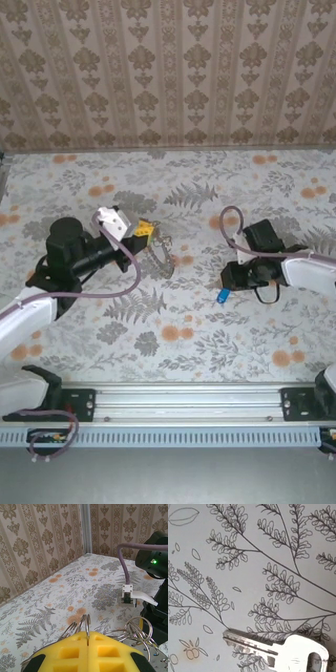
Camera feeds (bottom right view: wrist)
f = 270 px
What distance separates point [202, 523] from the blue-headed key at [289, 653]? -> 74 millimetres
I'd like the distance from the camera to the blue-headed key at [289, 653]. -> 113 millimetres
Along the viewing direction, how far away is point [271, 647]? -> 119 millimetres
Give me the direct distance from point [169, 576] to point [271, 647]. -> 69 millimetres
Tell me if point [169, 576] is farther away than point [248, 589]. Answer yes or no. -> yes
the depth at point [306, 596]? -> 108 millimetres
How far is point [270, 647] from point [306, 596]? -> 29 millimetres
